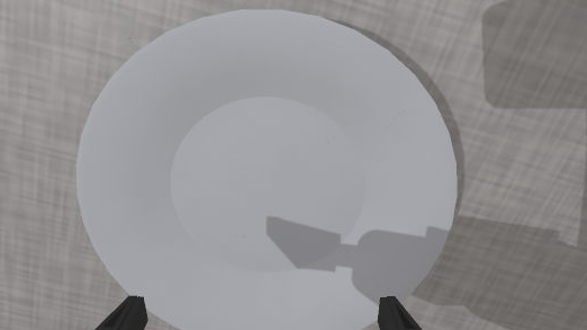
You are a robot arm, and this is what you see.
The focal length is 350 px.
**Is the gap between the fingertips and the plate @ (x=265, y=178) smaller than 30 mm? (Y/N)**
N.

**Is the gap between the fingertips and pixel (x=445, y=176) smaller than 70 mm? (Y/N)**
N.

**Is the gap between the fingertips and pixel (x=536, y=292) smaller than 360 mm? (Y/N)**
Y.

